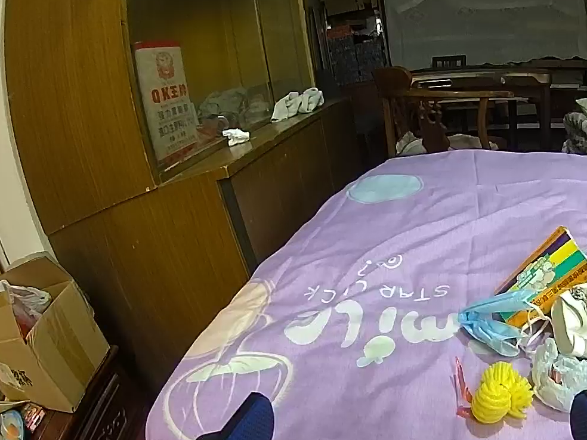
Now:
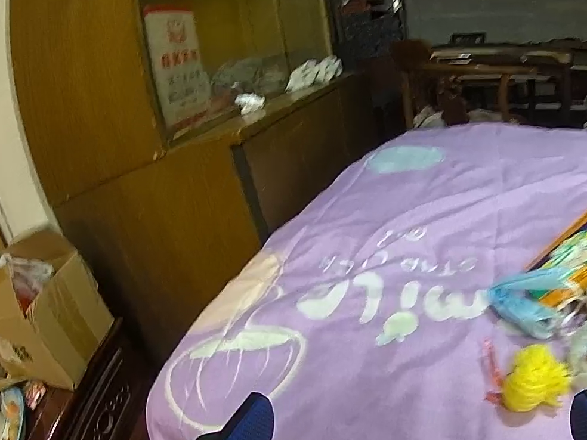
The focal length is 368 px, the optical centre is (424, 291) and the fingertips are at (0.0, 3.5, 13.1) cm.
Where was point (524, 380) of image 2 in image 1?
[489, 395]
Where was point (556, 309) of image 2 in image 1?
[522, 329]
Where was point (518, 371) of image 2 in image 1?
[483, 386]
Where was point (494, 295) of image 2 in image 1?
[464, 318]
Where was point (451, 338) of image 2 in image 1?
[425, 360]
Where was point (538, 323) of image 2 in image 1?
[505, 342]
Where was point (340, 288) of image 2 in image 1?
[323, 316]
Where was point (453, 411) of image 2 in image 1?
[428, 425]
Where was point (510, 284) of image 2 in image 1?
[478, 308]
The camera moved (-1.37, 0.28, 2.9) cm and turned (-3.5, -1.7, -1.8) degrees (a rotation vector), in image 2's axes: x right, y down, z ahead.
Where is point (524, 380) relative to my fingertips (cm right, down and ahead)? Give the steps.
Match in image 1: (489, 395)
Lens distortion: too large to triangulate
Estimated depth ≈ 24.4 cm
Right of the camera ≈ 7.0 cm
Down from the camera ≈ 6.2 cm
Offset = (right, down, depth) − fingertips = (7.0, 6.2, 24.4) − (0.0, 3.5, 13.1) = (7.0, 2.7, 11.3) cm
Between the fingers? no
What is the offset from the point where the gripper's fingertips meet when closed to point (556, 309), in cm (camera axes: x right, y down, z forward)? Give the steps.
Match in image 1: (522, 329)
Lens distortion: too large to triangulate
Estimated depth ≈ 29.8 cm
Right of the camera ≈ 11.2 cm
Down from the camera ≈ 1.5 cm
Offset = (right, down, depth) − fingertips = (11.2, 1.5, 29.8) − (0.0, 3.5, 13.1) = (11.2, -2.0, 16.7) cm
Between the fingers? no
